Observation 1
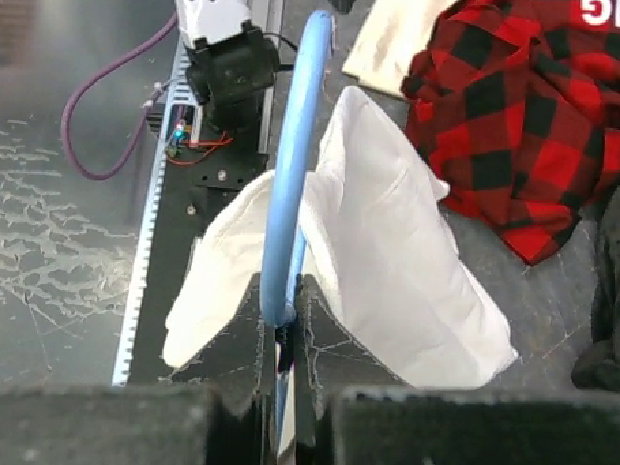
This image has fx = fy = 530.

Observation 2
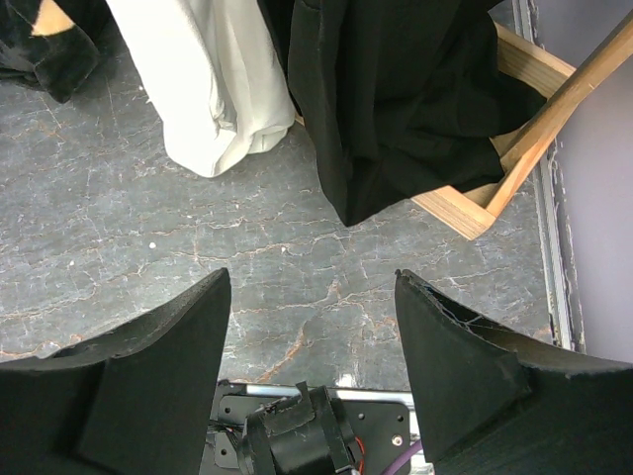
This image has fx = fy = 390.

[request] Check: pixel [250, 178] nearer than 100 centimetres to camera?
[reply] Yep
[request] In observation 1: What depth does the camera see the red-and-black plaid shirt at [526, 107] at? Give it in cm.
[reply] Around 53.4 centimetres
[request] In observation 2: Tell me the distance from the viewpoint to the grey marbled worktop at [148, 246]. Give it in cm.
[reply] Around 46.3 centimetres
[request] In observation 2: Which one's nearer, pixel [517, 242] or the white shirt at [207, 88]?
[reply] The white shirt at [207, 88]
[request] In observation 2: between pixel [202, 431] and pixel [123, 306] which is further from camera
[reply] Pixel [123, 306]
